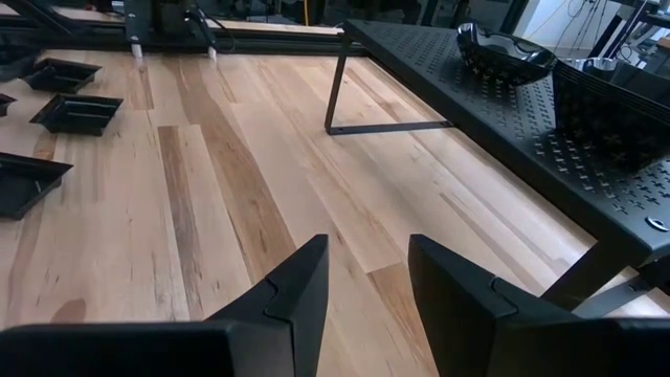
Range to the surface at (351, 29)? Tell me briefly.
34.5 centimeters from the camera.

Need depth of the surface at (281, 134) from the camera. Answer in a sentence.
It's 41.2 centimeters away.

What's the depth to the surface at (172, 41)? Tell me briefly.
Maybe 51.4 centimeters.

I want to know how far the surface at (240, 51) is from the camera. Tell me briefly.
Depth: 58.4 centimeters.

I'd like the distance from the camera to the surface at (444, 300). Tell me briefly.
Looks like 7.8 centimeters.

